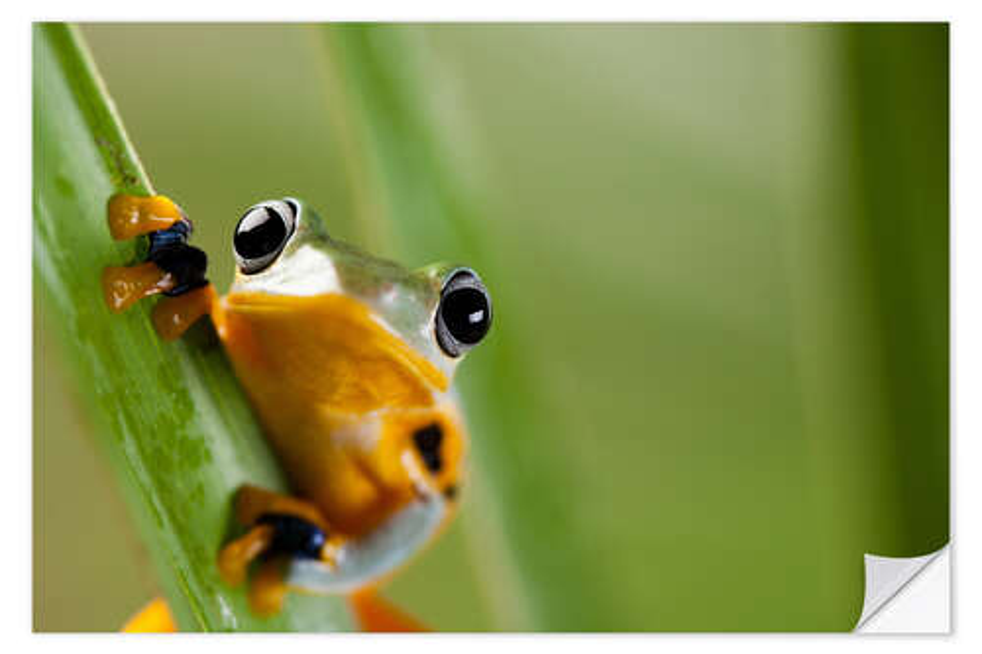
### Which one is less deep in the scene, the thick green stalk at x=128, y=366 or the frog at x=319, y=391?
thick green stalk

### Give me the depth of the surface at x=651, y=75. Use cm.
21.7

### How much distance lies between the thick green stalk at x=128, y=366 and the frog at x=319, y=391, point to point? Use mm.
26

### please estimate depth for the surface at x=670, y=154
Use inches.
8.9

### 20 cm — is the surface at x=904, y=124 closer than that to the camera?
Yes

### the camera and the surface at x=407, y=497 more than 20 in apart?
No

